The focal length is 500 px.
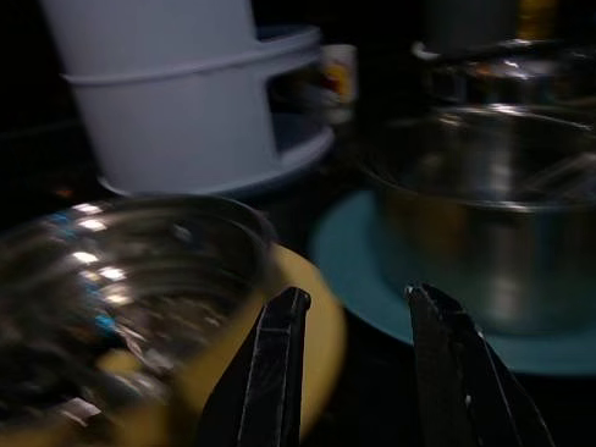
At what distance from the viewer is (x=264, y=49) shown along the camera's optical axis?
0.430 metres

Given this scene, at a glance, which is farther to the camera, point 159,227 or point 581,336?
point 159,227

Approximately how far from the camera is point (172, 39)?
1.288ft

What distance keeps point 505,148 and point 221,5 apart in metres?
0.241

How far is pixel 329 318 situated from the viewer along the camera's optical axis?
0.794 feet

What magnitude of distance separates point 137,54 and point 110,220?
16.4 centimetres

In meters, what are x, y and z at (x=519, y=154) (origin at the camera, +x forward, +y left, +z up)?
(0.293, -0.132, 0.041)

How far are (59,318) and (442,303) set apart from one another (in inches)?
9.36

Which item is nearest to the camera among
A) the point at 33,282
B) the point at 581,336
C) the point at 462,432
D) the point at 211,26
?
the point at 462,432

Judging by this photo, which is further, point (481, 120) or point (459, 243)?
point (481, 120)

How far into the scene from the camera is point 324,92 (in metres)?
0.597

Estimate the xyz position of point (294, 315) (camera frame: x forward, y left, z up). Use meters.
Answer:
(0.092, 0.001, -0.017)

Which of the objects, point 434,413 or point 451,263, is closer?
point 434,413

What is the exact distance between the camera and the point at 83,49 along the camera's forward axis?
40.6cm

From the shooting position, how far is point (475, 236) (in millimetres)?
206

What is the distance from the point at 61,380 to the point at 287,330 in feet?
0.626

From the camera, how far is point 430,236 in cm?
22.0

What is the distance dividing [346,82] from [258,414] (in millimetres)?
568

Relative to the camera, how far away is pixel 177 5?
0.384 meters

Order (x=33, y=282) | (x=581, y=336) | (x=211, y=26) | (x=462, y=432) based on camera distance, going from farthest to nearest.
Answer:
1. (x=211, y=26)
2. (x=33, y=282)
3. (x=581, y=336)
4. (x=462, y=432)

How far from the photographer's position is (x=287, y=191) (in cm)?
43.8

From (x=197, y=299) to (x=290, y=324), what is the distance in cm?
19.3

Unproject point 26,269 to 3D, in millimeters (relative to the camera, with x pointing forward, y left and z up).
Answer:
(275, 147, -25)
